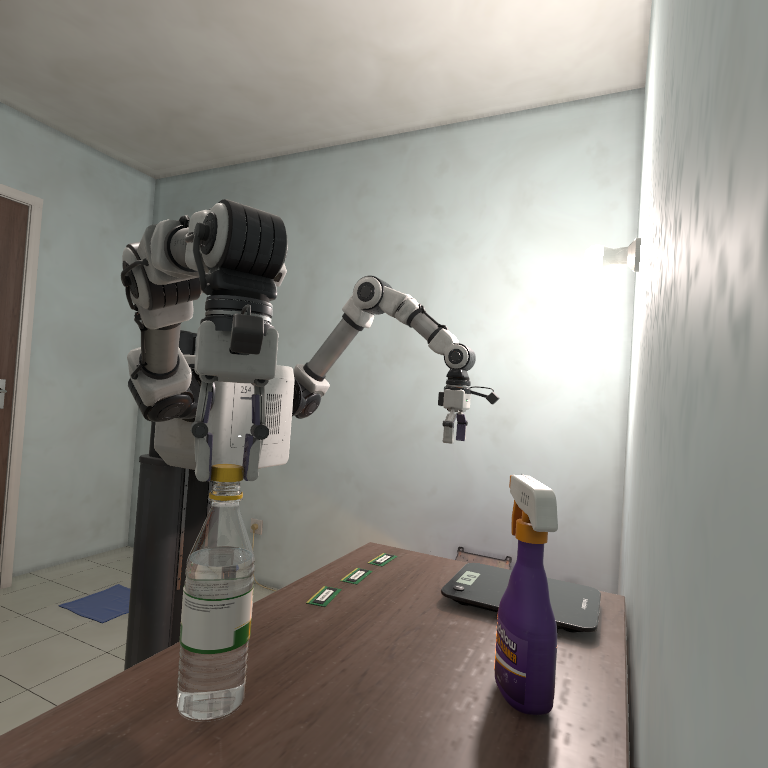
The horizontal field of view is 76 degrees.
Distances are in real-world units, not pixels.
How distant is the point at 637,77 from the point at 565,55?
0.349 metres

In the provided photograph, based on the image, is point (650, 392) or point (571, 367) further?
point (571, 367)

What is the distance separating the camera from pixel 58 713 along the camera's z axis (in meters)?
0.445

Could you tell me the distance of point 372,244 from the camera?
261.5cm

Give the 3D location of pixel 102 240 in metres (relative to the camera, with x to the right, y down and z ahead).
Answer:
(-1.747, -0.891, 3.055)

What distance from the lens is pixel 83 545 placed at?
304.2cm

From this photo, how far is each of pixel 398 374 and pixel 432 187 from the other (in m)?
0.958

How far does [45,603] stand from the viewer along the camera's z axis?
7.905 ft

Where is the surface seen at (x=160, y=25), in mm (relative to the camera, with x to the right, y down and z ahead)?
(-867, -1390, 1909)

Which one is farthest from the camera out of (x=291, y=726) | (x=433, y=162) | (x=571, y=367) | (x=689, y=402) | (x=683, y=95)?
(x=433, y=162)

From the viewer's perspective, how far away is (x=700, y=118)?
0.747ft

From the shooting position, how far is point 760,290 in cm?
10.9

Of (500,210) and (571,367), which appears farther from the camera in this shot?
(500,210)

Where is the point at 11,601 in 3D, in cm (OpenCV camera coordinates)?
(-182.2, 106.4, 240.7)

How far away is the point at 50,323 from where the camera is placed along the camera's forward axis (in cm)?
280.3

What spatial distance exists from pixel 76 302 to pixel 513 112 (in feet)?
8.657

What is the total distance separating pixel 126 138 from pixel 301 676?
3192 millimetres

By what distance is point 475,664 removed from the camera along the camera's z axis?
574mm

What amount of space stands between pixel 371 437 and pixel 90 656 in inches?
59.08

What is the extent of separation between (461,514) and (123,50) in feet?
8.232

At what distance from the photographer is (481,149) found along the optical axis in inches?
93.73

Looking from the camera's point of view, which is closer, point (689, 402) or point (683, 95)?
point (689, 402)

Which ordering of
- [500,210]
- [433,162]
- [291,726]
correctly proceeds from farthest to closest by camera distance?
[433,162], [500,210], [291,726]
